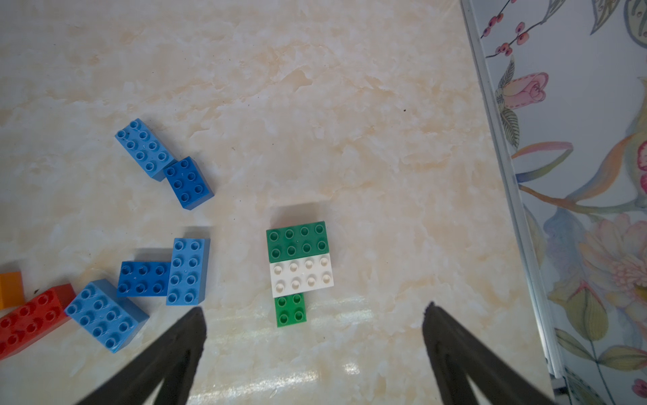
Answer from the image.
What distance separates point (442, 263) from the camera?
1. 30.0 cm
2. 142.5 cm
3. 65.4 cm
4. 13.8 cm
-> 1.
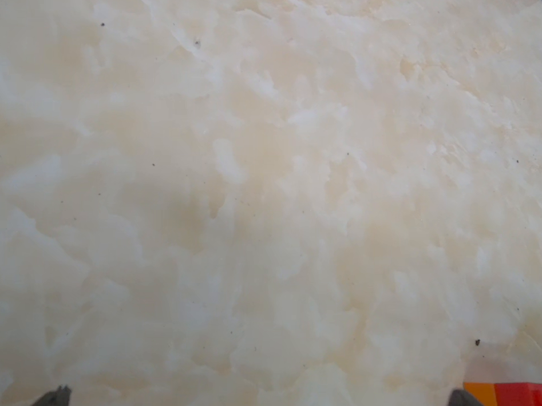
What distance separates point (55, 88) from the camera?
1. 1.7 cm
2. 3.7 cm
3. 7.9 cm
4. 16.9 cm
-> 4.
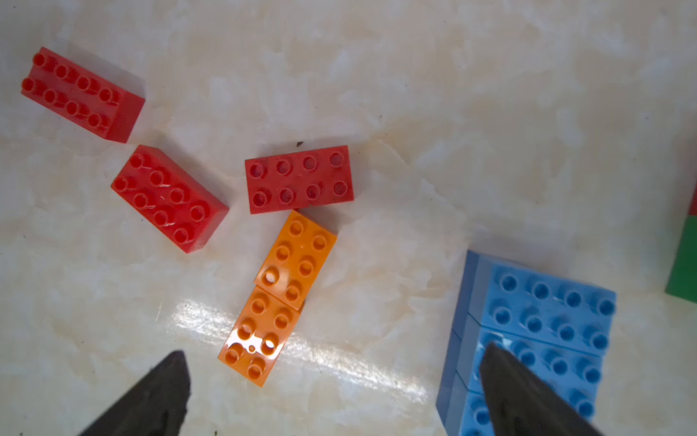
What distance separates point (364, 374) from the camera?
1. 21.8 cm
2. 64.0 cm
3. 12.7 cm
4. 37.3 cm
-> 1.
